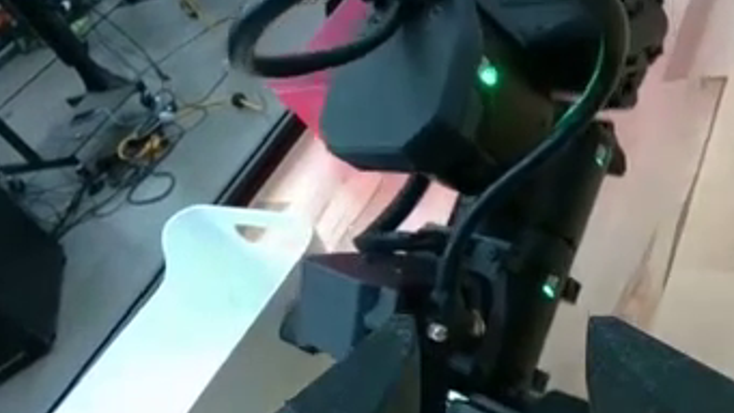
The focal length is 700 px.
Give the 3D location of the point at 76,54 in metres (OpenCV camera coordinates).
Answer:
(-1.434, -0.754, 3.655)

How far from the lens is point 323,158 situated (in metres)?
0.59

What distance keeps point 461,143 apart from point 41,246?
2.75 meters

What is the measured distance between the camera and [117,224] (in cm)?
277.5

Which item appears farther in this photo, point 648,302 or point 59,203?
point 59,203

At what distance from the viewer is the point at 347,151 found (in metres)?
0.24

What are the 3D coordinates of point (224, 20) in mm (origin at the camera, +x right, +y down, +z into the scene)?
(-749, -998, 3869)

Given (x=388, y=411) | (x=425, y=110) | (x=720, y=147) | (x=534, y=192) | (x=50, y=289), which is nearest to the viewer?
(x=388, y=411)

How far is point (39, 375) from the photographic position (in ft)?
7.30

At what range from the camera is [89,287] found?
253.0 centimetres

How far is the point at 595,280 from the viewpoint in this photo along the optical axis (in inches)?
13.98

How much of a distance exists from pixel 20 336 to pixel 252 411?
2.20 metres

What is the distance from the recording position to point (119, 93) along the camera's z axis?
3.69 metres

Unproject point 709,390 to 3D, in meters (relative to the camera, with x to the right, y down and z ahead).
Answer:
(0.039, 0.021, 0.074)

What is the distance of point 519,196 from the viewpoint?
0.26 metres

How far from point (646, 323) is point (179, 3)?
4429mm

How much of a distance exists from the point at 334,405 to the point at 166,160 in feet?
9.94

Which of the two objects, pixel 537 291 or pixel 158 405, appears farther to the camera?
pixel 158 405

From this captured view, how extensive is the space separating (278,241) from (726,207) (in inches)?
9.82

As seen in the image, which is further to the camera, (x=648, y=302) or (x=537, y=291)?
(x=648, y=302)

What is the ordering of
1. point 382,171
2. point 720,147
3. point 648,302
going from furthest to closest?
point 720,147 > point 648,302 > point 382,171

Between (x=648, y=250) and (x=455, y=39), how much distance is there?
191 mm

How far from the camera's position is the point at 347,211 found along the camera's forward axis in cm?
51.4
